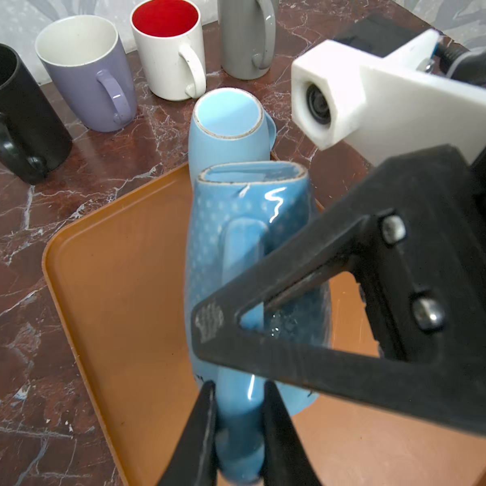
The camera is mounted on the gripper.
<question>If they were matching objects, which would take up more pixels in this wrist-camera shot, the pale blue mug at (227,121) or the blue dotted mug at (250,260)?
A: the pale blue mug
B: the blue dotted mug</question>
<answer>B: the blue dotted mug</answer>
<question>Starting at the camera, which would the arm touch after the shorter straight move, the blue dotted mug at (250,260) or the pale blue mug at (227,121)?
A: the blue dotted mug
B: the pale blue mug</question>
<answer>A: the blue dotted mug</answer>
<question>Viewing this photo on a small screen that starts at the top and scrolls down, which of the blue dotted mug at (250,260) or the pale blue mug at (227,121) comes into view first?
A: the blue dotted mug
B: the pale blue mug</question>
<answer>B: the pale blue mug</answer>
